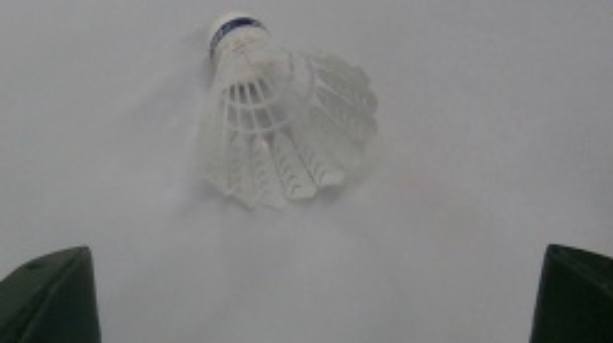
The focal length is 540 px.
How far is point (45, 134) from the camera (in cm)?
18.9
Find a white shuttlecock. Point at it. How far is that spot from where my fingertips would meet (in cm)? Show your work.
Where the fingertips would meet: pixel (308, 277), depth ≈ 11.4 cm
White shuttlecock: pixel (290, 129), depth ≈ 21.9 cm
Forward = object depth − fingertip depth = 21.9 − 11.4 = 10.5 cm
Right of the fingertips ≈ 0.2 cm
Down from the fingertips ≈ -5.3 cm
Straight-line distance = √(forward² + right² + down²) = √(10.5² + 0.2² + (-5.3)²) = 11.8 cm
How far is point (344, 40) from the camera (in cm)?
25.9
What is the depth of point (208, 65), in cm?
22.7
